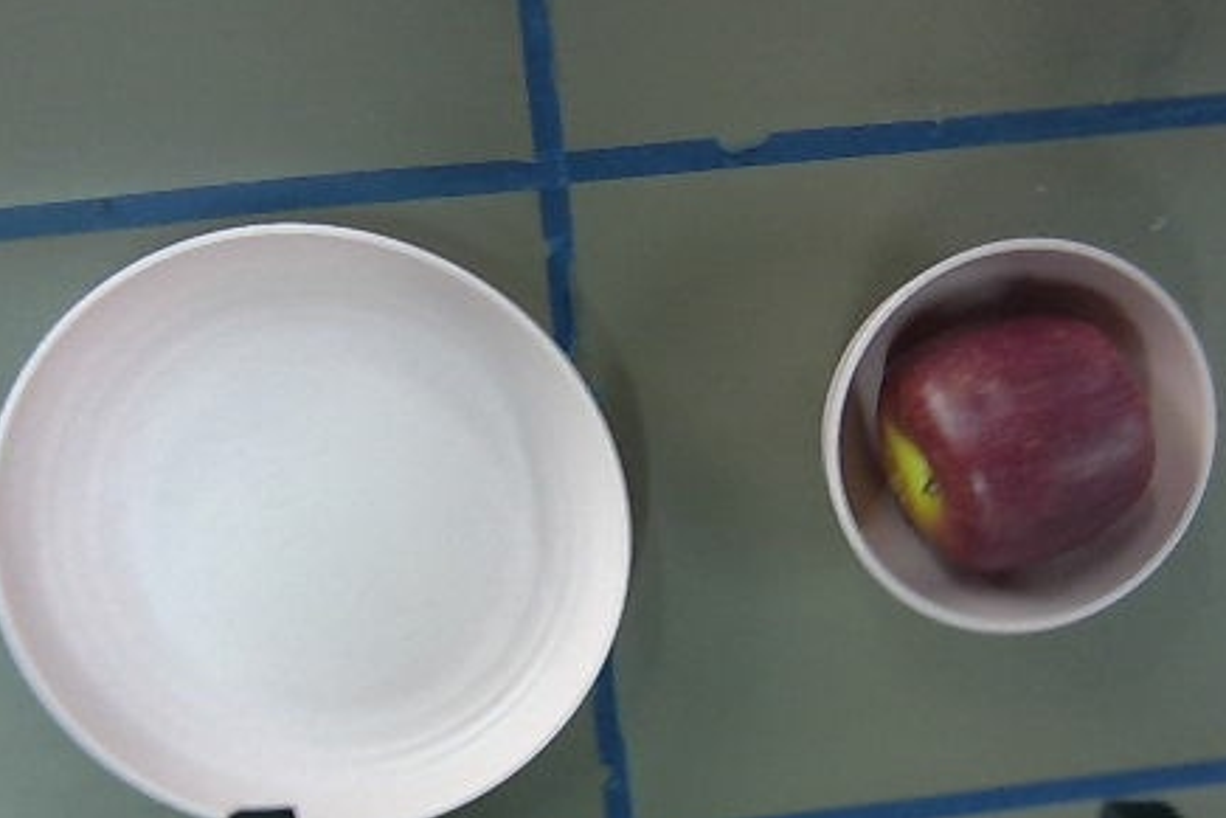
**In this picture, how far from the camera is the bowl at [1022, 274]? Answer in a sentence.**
In this image, the depth of the bowl at [1022, 274] is roughly 405mm.

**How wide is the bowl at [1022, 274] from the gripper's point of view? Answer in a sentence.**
The breadth of the bowl at [1022, 274] is about 120mm.

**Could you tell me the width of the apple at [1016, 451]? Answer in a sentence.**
A gripper closing on the apple at [1016, 451] needs an opening of about 78mm.

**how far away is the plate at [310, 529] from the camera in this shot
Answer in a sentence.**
The plate at [310, 529] is at a depth of 429mm.

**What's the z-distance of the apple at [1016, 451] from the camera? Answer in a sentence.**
The apple at [1016, 451] appears at a camera distance of 383mm.

